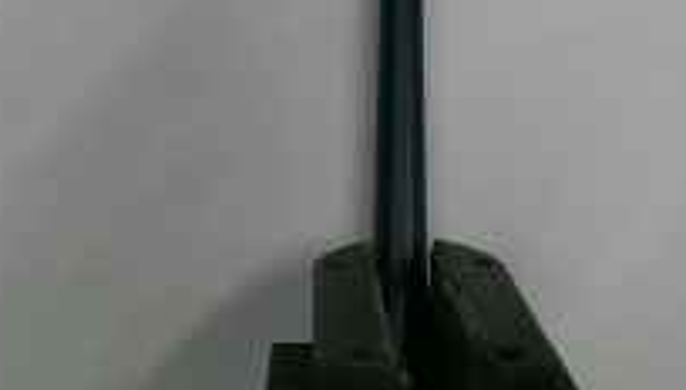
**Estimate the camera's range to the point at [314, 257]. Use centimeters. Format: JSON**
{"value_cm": 11.1}

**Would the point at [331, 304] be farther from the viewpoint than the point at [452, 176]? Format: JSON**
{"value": false}

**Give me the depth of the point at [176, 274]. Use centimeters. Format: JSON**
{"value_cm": 11.1}

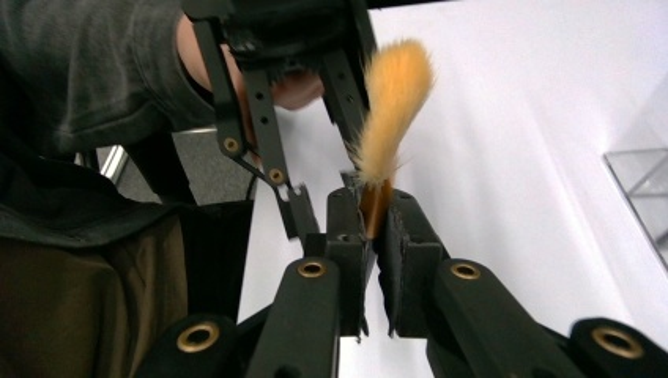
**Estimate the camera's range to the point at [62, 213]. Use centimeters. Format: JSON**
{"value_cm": 35.5}

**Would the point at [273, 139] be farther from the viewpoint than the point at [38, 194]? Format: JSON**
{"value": false}

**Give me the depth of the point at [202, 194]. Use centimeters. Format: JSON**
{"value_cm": 112.8}

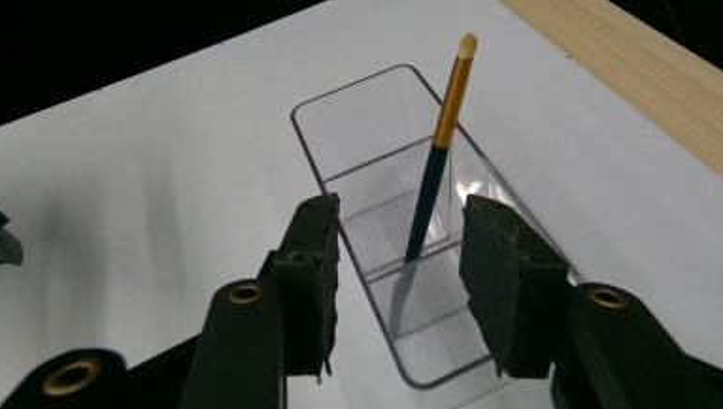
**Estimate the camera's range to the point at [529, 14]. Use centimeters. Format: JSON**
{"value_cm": 39.6}

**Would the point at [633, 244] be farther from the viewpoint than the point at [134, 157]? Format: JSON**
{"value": false}

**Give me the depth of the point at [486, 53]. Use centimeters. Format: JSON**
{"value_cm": 33.9}

